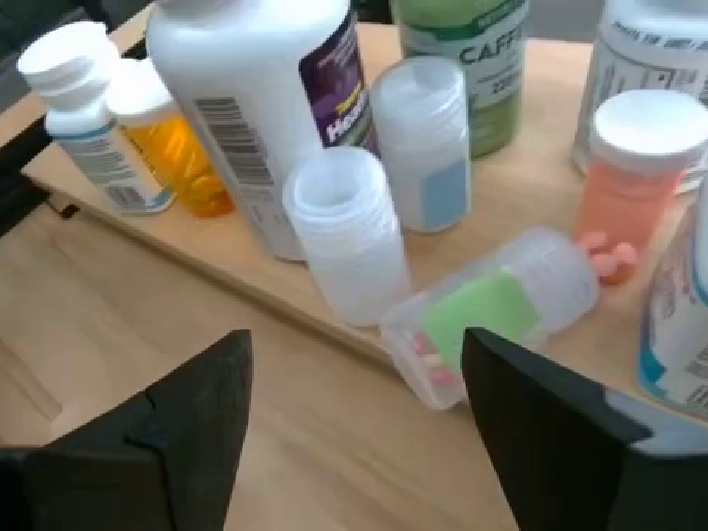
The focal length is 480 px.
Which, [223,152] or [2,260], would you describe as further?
[2,260]

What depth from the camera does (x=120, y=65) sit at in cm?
20.1

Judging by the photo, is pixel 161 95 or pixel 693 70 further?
pixel 161 95

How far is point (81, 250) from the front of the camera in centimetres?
30.0

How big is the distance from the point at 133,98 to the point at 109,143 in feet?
0.097

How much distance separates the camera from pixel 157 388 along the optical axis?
0.237ft

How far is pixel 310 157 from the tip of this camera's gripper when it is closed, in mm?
68

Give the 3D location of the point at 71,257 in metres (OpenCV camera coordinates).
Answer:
(-0.185, -0.005, 0.299)

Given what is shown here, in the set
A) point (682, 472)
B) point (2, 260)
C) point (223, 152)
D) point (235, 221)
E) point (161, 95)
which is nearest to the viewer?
point (682, 472)

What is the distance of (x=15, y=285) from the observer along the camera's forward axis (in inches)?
11.57

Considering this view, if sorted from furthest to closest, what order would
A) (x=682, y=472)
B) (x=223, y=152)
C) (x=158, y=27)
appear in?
1. (x=223, y=152)
2. (x=158, y=27)
3. (x=682, y=472)

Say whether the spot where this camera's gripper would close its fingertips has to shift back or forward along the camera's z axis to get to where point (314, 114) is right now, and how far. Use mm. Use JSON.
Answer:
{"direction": "forward", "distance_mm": 33}

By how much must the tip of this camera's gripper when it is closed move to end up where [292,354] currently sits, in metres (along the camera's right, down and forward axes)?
(-0.032, 0.024, 0.116)

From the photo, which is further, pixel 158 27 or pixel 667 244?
pixel 667 244

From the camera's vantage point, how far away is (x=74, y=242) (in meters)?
0.307

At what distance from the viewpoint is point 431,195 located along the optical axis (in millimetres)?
179

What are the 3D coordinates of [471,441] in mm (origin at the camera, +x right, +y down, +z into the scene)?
(45, 68, 188)

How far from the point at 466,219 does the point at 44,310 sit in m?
0.250

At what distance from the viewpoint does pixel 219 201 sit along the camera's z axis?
0.734 feet

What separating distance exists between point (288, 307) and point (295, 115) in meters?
0.084

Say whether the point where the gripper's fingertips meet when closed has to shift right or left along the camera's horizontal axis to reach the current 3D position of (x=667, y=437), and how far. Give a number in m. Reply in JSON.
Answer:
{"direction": "right", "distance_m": 0.036}

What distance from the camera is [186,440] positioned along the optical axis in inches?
2.53

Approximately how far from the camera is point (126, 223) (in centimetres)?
24.4

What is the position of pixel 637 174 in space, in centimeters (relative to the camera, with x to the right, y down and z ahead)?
(7.3, -2.3, 12.7)

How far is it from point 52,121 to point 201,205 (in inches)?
2.84

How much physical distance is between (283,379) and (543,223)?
0.423ft

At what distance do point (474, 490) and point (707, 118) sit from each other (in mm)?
138
